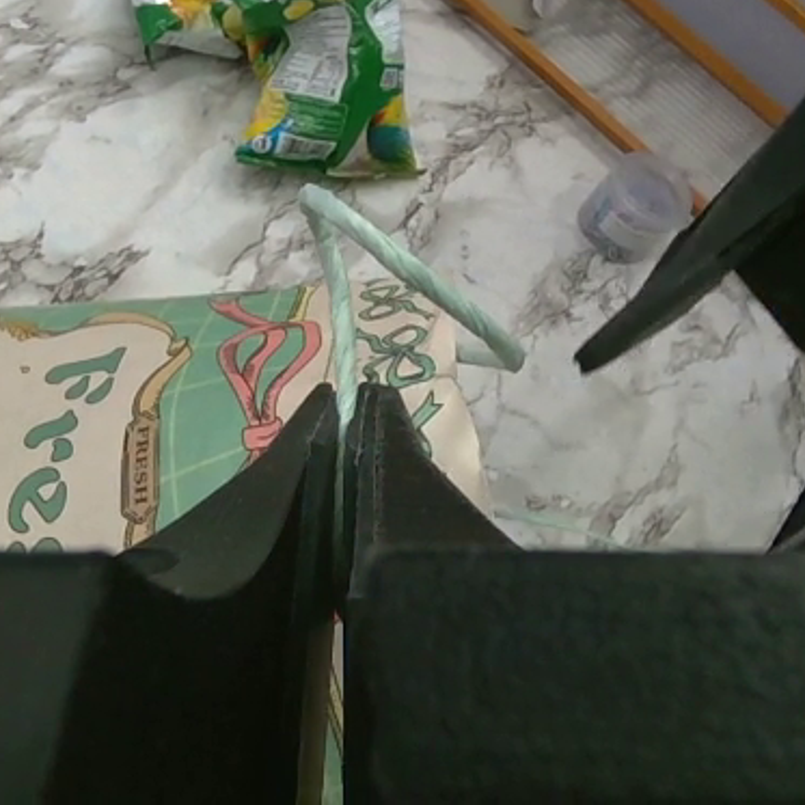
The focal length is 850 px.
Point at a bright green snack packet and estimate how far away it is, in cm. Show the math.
Location: (329, 115)
Opposite edges: (309, 11), (328, 174)
Size in pixels = sqrt((328 - 309)**2 + (174 - 11)**2) = 164 px
Actual size ~ 9.9 cm
Depth = focal length * actual size / size in pixels = 850 * 9.9 / 164 = 51.3 cm
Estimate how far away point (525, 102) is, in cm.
65.8
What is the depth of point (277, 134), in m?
0.503
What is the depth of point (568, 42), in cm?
71.7
